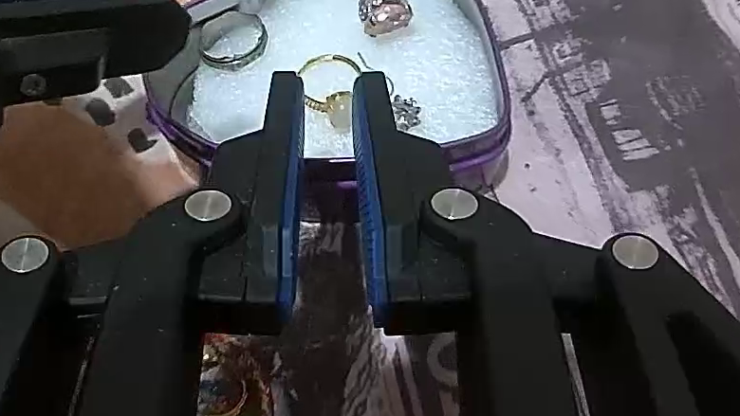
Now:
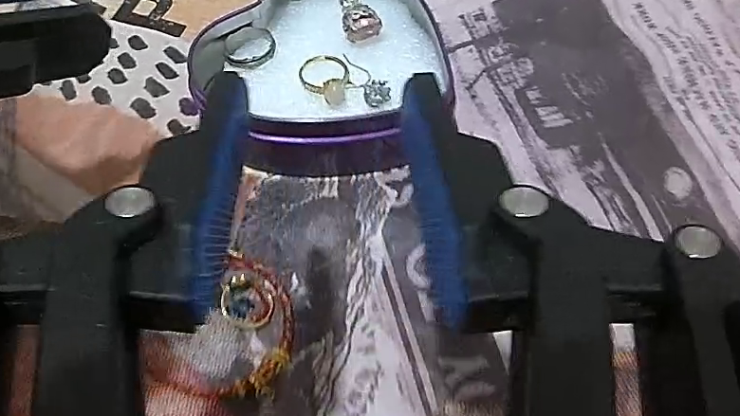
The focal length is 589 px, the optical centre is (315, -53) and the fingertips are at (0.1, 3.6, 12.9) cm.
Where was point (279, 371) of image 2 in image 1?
out of view
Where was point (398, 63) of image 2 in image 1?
[434, 67]
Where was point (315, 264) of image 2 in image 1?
[306, 342]
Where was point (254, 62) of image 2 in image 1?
[237, 61]
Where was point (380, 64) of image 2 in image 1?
[409, 70]
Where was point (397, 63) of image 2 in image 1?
[432, 68]
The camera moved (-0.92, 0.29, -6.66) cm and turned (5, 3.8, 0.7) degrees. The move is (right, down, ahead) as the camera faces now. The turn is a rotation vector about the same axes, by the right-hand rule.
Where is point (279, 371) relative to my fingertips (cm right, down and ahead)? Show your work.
In image 1: out of view, so can't triangulate
Estimated depth ~ 15.6 cm
Right of the camera ~ -1.2 cm
Down from the camera ~ 13.9 cm
Offset = (right, down, depth) - fingertips = (-1.2, 13.9, 15.6) - (0.1, 3.6, 12.9) = (-1.3, 10.3, 2.7) cm
Between the fingers? no
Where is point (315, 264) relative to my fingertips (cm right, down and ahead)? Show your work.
In image 1: (306, 342)
Lens distortion: too large to triangulate
Estimated depth ~ 18.5 cm
Right of the camera ~ 0.0 cm
Down from the camera ~ 11.1 cm
Offset = (right, down, depth) - fingertips = (0.0, 11.1, 18.5) - (0.1, 3.6, 12.9) = (-0.1, 7.5, 5.6) cm
Between the fingers? no
